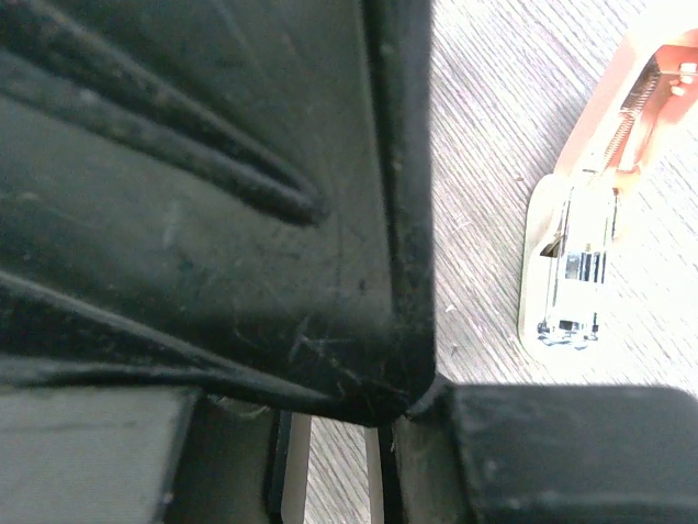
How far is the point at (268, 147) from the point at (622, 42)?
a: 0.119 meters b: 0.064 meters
a: 0.119 meters
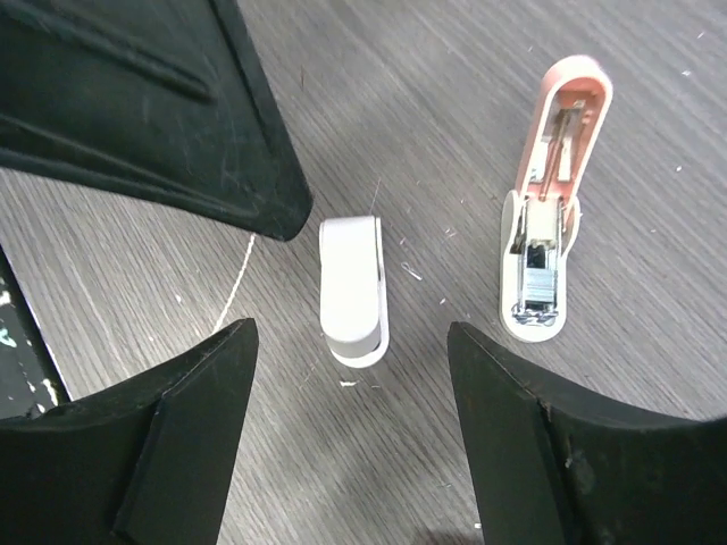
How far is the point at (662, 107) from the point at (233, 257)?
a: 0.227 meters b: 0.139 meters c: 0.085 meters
a: 0.227 meters
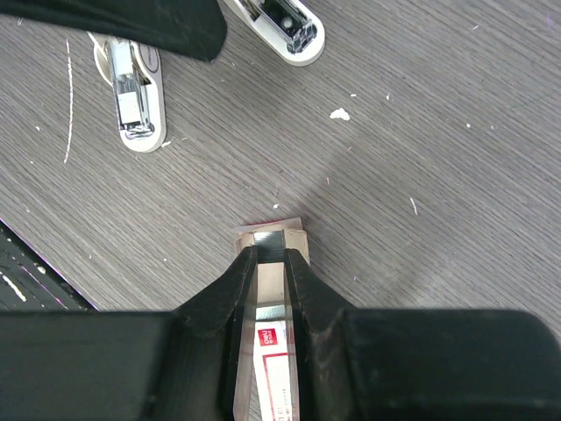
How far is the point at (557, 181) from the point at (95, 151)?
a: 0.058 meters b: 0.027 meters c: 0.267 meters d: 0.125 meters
c: 0.267 meters
